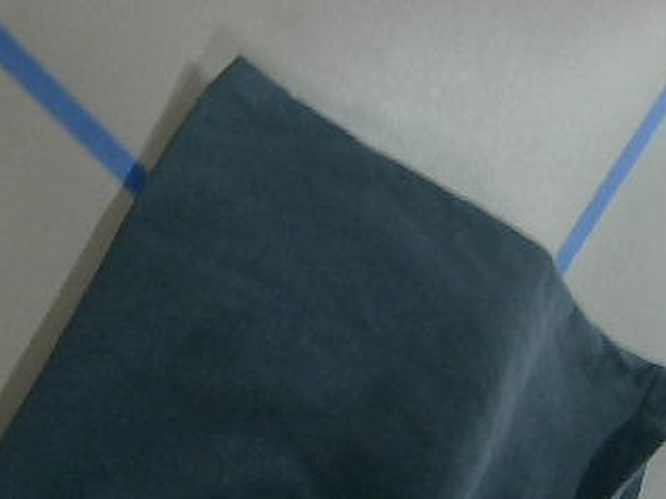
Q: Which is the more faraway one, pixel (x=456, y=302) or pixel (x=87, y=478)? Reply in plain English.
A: Between pixel (x=456, y=302) and pixel (x=87, y=478), the greater distance from the camera belongs to pixel (x=456, y=302).
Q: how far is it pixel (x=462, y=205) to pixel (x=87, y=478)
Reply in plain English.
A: The Euclidean distance from pixel (x=462, y=205) to pixel (x=87, y=478) measures 190 millimeters.
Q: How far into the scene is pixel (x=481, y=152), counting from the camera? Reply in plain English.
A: The distance from the camera to pixel (x=481, y=152) is 433 millimeters.
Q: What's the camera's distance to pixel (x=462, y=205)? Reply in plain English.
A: Measured from the camera, pixel (x=462, y=205) is 423 millimeters away.
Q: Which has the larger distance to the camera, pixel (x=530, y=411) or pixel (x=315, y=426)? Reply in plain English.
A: For pixel (x=530, y=411) versus pixel (x=315, y=426), the deeper object is pixel (x=530, y=411).
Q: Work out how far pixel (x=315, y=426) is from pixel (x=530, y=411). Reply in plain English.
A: The Euclidean distance from pixel (x=315, y=426) to pixel (x=530, y=411) measures 115 millimeters.
